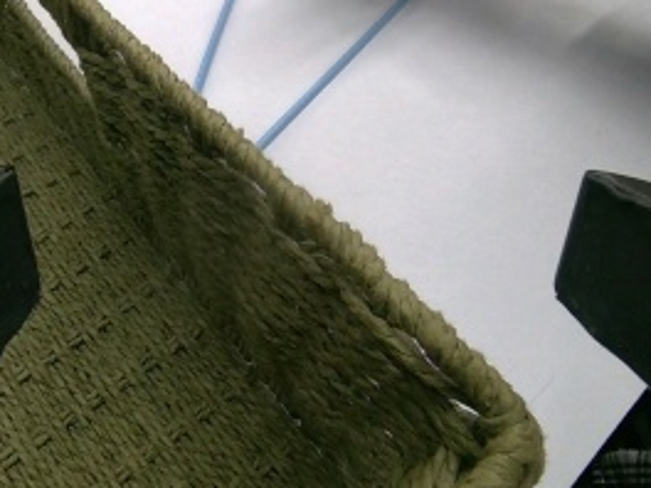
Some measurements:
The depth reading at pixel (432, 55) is 347 mm.
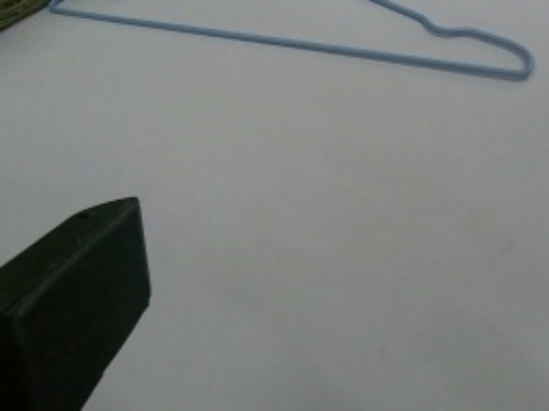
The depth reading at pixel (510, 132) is 240 mm.
